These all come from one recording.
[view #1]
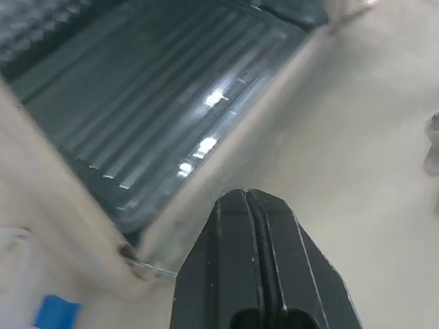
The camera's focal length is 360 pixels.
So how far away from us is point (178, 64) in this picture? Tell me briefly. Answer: About 11.5 inches from the camera.
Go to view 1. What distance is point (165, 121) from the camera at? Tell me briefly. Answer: Approximately 10.0 inches.
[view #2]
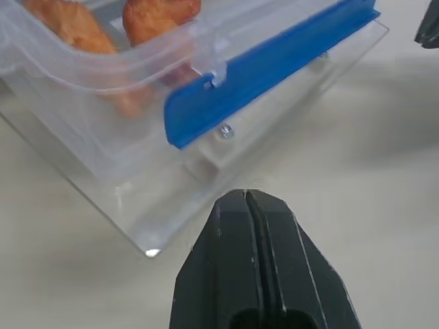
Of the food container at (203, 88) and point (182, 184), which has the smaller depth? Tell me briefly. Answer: Pretty sure it's the food container at (203, 88).
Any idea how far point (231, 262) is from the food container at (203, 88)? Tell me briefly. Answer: Approximately 3.3 inches.
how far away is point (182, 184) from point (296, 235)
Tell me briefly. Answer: I'd say 4.6 inches.
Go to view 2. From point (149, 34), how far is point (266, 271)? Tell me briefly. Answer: Roughly 6.4 inches.
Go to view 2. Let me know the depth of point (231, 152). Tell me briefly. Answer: 7.8 inches, roughly.
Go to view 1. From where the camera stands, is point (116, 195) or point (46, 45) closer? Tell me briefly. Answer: Point (116, 195) is nearer.
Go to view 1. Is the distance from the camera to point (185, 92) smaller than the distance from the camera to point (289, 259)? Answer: No.
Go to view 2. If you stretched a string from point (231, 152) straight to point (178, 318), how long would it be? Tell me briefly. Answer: Roughly 5.7 inches in a straight line.
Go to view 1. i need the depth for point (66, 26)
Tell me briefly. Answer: 12.0 inches, roughly.
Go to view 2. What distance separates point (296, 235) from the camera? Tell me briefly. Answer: 2.8 inches or so.
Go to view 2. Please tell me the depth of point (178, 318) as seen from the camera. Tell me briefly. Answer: The depth is 2.3 inches.
